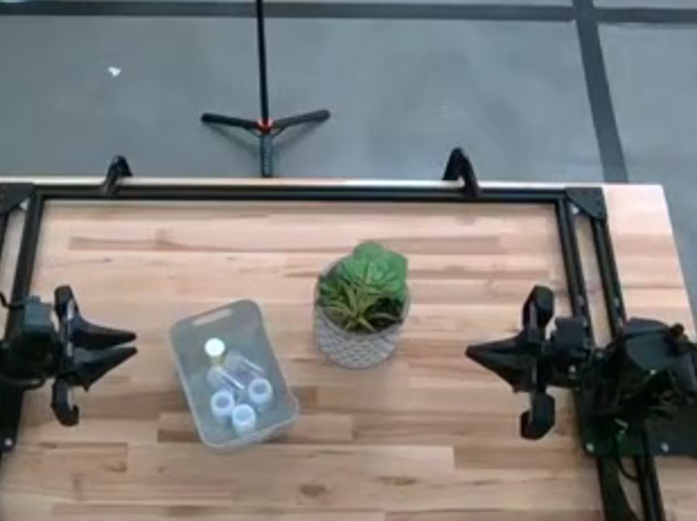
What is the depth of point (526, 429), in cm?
84.2
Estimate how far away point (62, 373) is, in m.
0.847
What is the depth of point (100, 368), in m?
0.885
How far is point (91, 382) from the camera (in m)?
0.889
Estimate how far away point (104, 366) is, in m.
0.883
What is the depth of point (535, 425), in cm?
82.7
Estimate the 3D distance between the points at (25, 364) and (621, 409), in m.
0.745
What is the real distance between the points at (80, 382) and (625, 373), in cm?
63.6
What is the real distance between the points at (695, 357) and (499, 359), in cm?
23.1
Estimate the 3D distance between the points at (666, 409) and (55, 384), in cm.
75.0
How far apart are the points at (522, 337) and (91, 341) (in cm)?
53.7
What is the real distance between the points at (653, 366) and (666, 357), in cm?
1.8
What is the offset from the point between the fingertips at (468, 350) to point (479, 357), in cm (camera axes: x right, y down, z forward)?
1.2, 0.8, -0.8
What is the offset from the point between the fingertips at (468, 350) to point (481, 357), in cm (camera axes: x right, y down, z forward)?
1.4, 0.8, -1.0
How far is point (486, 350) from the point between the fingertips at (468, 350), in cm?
2.2
